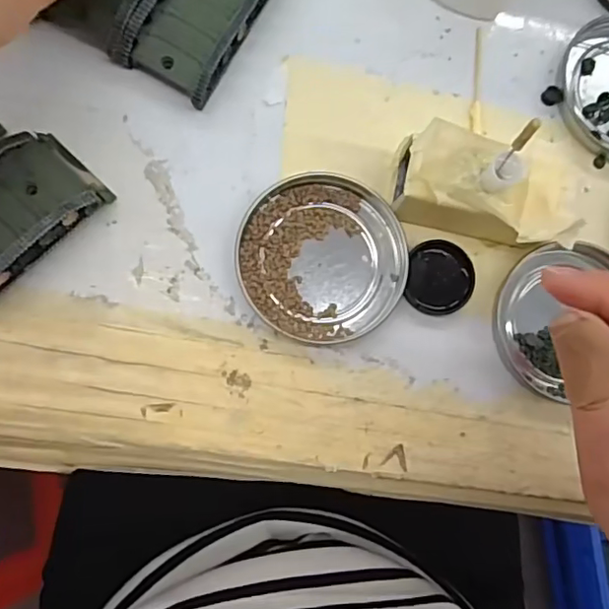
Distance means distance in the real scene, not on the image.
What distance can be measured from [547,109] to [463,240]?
86mm

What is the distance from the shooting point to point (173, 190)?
0.277m

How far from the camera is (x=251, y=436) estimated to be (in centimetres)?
25.9

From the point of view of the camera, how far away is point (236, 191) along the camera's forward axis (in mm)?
280

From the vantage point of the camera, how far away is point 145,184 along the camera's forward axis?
275mm

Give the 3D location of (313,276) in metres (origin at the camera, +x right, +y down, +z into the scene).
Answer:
(0.005, -0.013, 0.276)

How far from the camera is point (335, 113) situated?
0.959 feet

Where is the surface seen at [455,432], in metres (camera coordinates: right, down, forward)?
(0.073, 0.062, 0.272)

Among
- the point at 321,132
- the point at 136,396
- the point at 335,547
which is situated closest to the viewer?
the point at 136,396

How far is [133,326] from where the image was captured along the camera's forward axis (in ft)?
0.859

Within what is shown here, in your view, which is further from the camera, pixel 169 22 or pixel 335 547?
pixel 335 547

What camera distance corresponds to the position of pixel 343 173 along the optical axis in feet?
0.936

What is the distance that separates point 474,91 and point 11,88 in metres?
0.224

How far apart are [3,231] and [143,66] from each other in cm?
9.9

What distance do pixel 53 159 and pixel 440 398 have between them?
8.17 inches

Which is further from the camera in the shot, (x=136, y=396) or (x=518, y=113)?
(x=518, y=113)

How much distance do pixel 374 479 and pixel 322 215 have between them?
12.8 cm

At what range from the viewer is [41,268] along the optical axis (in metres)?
0.261

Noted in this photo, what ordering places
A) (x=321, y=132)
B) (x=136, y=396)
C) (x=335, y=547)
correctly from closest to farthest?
(x=136, y=396), (x=321, y=132), (x=335, y=547)

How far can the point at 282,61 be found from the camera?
0.294 metres

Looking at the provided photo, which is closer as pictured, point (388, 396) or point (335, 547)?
point (388, 396)

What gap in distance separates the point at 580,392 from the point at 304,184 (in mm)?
159

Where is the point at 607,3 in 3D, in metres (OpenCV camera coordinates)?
(0.163, -0.161, 0.317)
